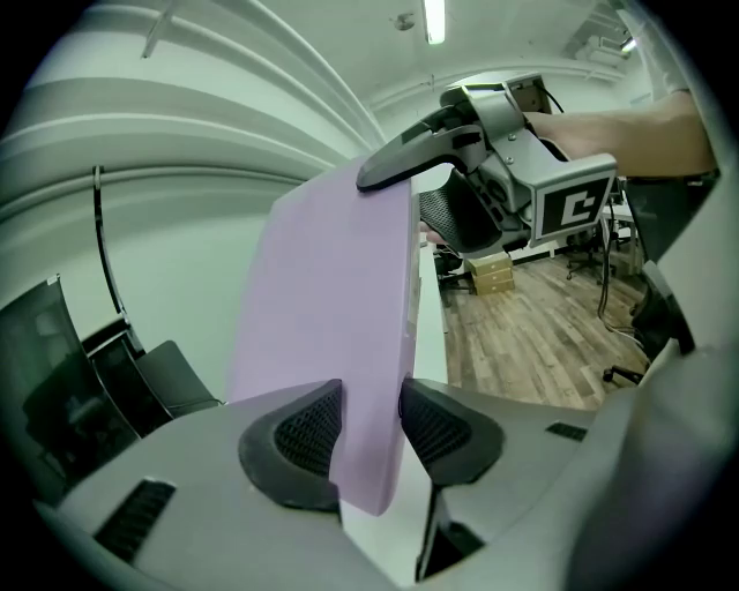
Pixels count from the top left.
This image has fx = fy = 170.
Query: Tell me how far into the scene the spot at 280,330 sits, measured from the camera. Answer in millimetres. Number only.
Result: 137
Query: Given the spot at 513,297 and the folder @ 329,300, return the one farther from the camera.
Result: spot at 513,297
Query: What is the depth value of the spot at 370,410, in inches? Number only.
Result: 4.0
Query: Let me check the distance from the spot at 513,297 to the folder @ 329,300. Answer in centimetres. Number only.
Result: 219.5
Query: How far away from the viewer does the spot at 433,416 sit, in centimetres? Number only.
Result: 7.3
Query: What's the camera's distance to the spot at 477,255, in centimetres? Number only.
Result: 13.4
